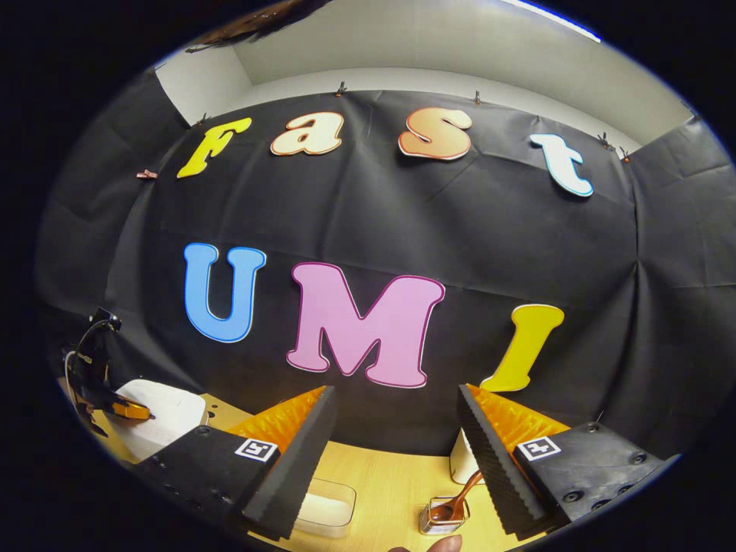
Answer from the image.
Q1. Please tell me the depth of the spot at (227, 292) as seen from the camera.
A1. 57.9 cm

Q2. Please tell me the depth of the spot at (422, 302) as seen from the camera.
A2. 52.0 cm

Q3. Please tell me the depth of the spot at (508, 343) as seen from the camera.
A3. 50.9 cm

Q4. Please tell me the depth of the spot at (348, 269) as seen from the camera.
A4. 54.3 cm

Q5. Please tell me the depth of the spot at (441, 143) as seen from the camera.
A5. 56.8 cm

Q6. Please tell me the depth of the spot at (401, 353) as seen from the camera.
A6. 52.5 cm

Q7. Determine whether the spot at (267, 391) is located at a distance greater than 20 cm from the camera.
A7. yes

